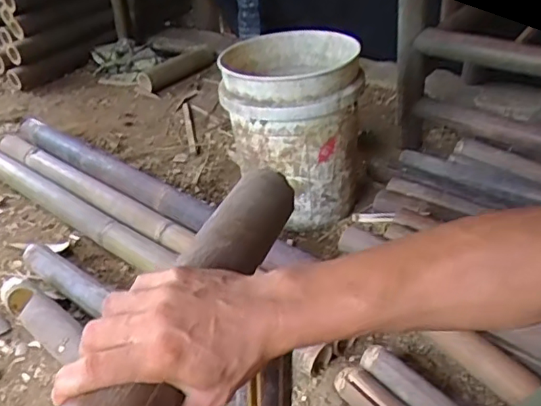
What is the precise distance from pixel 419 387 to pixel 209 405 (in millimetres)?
509

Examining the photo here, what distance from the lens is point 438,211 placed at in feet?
3.738

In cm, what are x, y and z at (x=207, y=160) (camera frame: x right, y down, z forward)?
(-17.1, -11.7, 148.2)

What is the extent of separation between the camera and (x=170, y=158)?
1.500 m

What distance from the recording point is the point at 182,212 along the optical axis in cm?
111.7

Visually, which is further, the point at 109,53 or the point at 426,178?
the point at 109,53

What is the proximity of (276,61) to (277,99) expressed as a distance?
8.77 inches

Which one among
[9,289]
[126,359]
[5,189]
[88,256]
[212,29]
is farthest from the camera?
[212,29]

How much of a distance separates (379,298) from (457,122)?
46.55 inches

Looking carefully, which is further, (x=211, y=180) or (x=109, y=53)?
(x=109, y=53)

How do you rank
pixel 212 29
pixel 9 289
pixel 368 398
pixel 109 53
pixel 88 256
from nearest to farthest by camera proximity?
pixel 368 398, pixel 9 289, pixel 88 256, pixel 109 53, pixel 212 29

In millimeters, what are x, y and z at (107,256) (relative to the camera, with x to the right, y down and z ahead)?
(-354, 115, 1176)

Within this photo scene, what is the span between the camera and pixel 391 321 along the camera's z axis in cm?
34.6

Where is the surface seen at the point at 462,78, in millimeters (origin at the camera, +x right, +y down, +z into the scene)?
(606, -391, 1707)

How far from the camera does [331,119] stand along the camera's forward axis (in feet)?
3.498

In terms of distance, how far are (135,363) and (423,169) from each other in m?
1.074

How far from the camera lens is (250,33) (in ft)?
6.175

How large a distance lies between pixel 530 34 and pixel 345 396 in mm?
1037

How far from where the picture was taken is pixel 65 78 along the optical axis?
1.926m

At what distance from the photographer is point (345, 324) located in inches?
13.65

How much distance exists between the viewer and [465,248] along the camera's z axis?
344 millimetres

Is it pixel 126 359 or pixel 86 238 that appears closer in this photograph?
pixel 126 359

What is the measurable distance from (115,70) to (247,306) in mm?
1728
